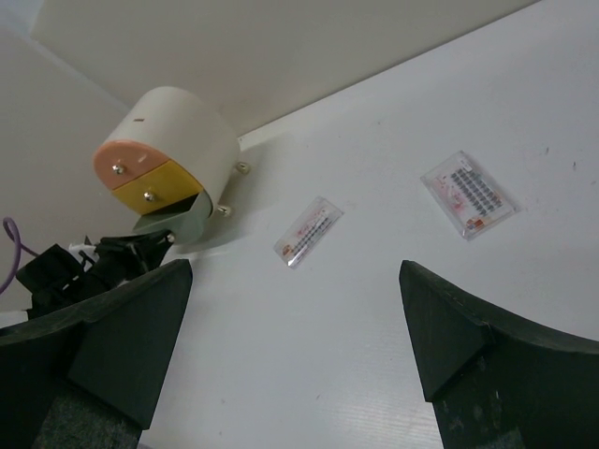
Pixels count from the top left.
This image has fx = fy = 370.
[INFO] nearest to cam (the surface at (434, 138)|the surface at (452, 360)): surface at (452, 360)
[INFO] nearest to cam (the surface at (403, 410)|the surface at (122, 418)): surface at (122, 418)
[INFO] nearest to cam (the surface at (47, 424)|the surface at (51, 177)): surface at (47, 424)
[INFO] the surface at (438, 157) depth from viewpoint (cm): 50
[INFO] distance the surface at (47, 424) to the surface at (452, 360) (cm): 9
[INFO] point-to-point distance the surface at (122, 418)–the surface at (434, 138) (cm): 52
